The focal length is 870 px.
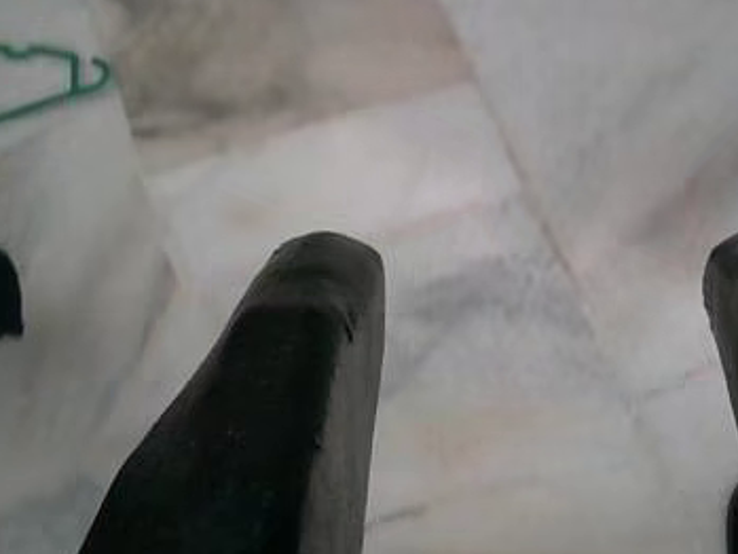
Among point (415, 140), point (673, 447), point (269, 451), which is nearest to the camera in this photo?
point (269, 451)

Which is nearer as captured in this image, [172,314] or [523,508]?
[523,508]

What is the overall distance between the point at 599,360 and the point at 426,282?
149 millimetres

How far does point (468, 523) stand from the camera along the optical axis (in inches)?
25.33

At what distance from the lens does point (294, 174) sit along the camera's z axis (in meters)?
0.745

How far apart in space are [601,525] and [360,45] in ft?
1.453

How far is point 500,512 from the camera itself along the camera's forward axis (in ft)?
2.094

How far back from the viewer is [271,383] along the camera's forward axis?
0.068 meters

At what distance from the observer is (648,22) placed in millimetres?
684

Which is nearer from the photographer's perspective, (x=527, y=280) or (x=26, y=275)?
(x=527, y=280)

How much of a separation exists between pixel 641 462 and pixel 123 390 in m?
0.423

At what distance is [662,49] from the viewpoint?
26.59 inches

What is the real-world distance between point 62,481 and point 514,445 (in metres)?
0.377

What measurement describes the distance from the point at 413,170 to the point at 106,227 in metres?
0.281

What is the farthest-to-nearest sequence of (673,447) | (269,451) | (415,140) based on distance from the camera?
(415,140)
(673,447)
(269,451)

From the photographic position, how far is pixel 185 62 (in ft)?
2.643

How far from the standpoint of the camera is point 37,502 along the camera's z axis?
76.5 centimetres

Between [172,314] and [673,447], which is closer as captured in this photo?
[673,447]

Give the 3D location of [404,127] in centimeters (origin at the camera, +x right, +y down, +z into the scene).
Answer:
(3.1, -12.6, 72.4)

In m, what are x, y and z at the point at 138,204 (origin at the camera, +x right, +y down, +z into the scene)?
(-0.199, -0.065, 0.788)

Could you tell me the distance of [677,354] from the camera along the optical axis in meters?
0.625

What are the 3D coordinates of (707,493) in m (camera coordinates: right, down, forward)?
(0.241, 0.155, 0.600)

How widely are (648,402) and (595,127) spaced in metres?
0.222
